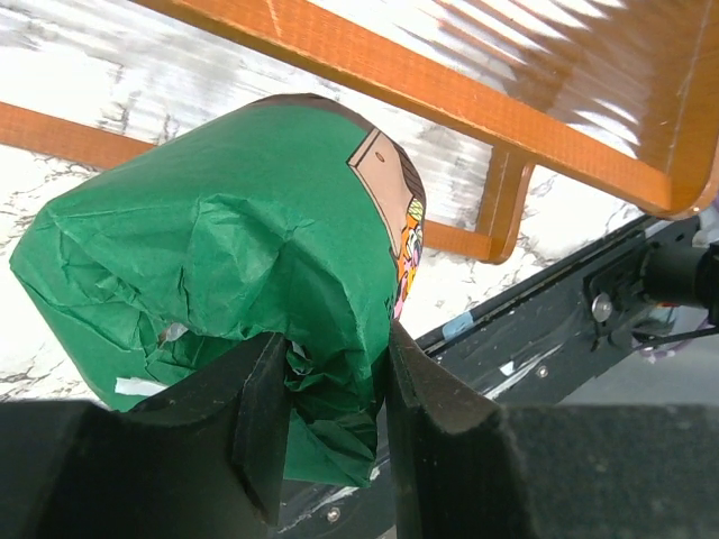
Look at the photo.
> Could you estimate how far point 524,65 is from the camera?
12.3 in.
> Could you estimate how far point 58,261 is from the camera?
4.4 in.
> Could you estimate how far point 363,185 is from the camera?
5.2 in.
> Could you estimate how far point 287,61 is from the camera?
5.8 in.
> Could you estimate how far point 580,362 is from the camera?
18.1 in.
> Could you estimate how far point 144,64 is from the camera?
10.3 in.
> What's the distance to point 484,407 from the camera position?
2.9 in.
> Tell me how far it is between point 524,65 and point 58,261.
12.4 in.
